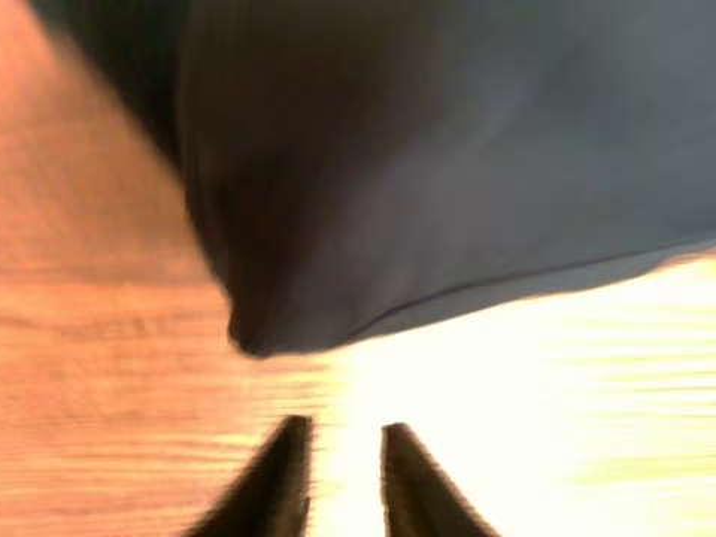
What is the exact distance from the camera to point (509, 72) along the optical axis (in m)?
0.11

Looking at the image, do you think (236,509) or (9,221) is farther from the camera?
(9,221)

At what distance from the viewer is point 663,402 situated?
0.475 feet

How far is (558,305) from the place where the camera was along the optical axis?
13.0 centimetres

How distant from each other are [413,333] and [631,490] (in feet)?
0.32

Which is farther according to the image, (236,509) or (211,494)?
(211,494)

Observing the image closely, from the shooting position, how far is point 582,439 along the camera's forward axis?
14.8cm

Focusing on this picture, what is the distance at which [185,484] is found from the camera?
14.7cm

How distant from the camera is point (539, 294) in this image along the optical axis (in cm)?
12.8

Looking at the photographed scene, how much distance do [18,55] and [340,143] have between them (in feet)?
0.23

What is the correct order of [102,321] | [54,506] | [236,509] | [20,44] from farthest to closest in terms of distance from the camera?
1. [54,506]
2. [102,321]
3. [20,44]
4. [236,509]

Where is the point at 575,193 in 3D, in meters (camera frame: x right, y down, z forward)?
(0.053, -0.018, 0.118)

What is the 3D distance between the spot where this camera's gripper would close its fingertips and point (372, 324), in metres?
0.04

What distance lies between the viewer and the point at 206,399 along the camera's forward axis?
0.443ft

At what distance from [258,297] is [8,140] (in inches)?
2.61

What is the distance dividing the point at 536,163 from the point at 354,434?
90 mm

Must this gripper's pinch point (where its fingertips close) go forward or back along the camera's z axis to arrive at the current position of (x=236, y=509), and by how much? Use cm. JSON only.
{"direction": "back", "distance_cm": 3.6}

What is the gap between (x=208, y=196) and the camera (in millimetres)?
113

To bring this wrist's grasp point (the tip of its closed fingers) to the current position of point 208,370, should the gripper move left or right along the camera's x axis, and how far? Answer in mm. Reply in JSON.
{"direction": "left", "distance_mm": 38}

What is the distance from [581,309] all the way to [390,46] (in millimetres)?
84

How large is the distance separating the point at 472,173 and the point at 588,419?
0.09 metres

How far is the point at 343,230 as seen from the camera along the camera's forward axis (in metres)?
0.12

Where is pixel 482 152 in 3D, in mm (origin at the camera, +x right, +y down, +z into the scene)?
(29, -27, 113)

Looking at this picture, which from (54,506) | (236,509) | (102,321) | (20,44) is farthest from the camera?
(54,506)

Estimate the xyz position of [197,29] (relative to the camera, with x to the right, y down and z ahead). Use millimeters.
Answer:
(-33, -49, 99)

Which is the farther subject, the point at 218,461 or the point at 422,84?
the point at 218,461

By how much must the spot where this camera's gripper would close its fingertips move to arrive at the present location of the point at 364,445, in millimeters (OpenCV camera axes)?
(5, 19, 49)
